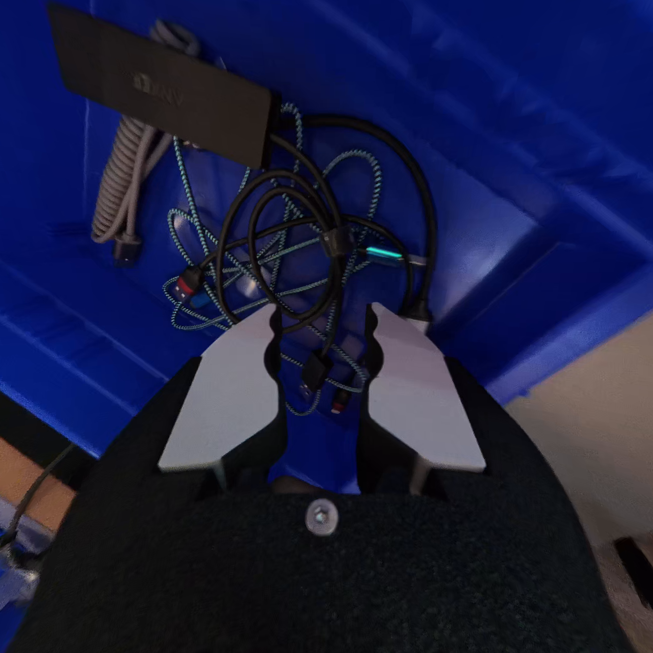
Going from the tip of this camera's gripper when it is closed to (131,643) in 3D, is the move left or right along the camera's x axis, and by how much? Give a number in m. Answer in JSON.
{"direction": "left", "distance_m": 0.025}

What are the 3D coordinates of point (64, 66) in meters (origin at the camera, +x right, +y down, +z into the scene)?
(-0.124, -0.122, 0.129)

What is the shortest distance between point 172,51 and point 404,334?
151 mm

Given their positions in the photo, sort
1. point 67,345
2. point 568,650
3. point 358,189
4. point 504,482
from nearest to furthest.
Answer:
point 568,650, point 504,482, point 358,189, point 67,345

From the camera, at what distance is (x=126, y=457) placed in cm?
6.2

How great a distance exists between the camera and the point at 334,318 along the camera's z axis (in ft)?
0.50

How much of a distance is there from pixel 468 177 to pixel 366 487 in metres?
0.18

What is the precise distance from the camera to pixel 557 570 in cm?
4.6

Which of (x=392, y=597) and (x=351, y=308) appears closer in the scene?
(x=392, y=597)

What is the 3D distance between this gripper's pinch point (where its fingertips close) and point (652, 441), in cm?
19.9

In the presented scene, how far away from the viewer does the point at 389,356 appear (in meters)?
0.09

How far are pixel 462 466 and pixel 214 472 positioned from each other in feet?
0.18

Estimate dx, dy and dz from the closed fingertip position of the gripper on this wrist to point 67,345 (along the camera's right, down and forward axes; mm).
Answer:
(-156, 21, 23)

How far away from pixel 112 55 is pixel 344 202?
0.12m

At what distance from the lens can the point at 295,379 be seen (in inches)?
8.32

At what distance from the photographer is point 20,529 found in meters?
0.28

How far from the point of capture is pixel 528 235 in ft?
0.42

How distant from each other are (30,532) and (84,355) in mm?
258

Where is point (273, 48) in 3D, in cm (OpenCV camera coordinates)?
(-2.4, -12.8, 12.6)

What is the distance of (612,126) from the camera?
51 mm

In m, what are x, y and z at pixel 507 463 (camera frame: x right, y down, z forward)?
(0.041, 0.031, 0.061)

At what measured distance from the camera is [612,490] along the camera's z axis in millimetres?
174

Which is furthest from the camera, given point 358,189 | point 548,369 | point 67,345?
point 67,345

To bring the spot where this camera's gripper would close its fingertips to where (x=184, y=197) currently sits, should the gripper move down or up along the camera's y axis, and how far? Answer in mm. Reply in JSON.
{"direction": "up", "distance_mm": 73}

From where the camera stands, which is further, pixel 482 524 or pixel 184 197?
pixel 184 197

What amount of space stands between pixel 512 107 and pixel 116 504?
122 millimetres
